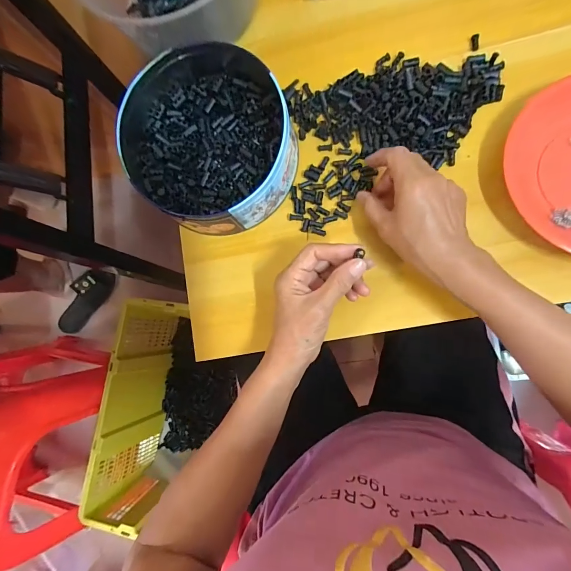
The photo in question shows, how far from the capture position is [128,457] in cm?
78.1

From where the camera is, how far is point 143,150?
39.3 cm

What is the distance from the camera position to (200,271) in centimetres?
39.4

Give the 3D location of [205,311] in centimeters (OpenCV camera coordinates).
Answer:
(-9.5, 3.1, 38.7)

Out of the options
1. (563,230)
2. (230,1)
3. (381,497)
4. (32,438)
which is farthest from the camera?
(32,438)

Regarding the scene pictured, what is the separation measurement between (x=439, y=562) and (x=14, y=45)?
0.888 metres

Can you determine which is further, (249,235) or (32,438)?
(32,438)

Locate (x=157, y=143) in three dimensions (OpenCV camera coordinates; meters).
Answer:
(-0.156, -0.172, 0.394)

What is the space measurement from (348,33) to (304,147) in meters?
0.165

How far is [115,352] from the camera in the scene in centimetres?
71.1

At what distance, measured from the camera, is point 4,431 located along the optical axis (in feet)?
1.749

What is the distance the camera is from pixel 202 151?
39.7 centimetres

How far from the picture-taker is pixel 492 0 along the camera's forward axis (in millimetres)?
391

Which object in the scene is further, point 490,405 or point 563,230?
point 490,405

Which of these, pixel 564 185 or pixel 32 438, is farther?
pixel 32 438

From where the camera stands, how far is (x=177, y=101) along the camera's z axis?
396mm

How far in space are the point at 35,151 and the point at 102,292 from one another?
15.74 inches

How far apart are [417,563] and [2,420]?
65.0 centimetres

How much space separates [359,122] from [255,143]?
12.2cm

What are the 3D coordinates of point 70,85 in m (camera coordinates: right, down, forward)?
(-0.330, -0.308, 0.501)

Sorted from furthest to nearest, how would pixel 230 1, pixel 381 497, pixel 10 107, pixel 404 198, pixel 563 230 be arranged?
1. pixel 10 107
2. pixel 230 1
3. pixel 563 230
4. pixel 404 198
5. pixel 381 497

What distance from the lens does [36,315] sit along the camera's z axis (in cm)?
125.3

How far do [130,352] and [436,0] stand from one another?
820 mm
